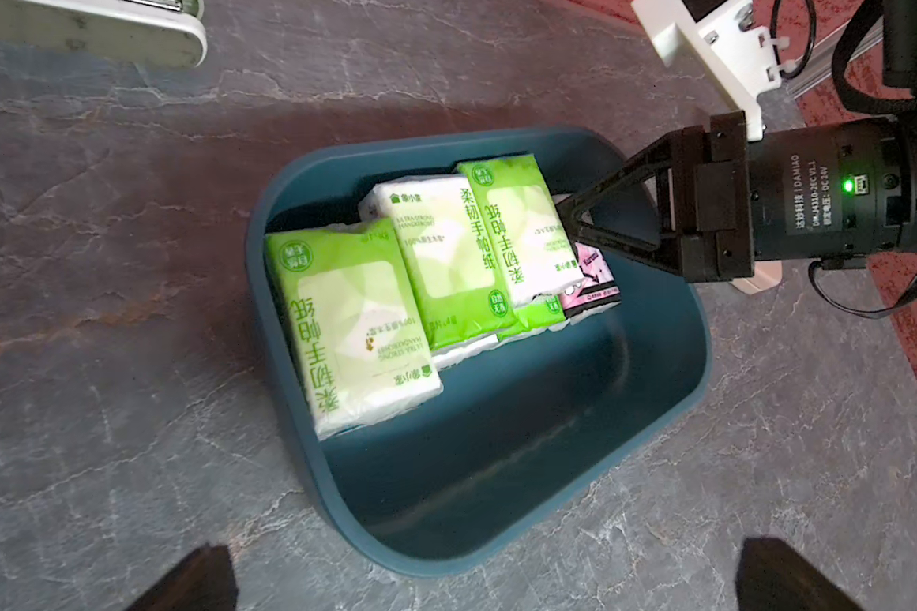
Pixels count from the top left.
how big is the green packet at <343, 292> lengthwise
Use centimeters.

Approx. 7.3 cm.

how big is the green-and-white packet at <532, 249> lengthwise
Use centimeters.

Approx. 7.3 cm.

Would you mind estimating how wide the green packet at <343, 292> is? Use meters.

Approx. 0.050 m.

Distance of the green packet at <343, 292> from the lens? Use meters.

Approx. 0.205 m.

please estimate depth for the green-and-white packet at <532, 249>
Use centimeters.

Approx. 27.2 cm.

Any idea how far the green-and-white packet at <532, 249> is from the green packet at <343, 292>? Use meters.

Approx. 0.104 m.

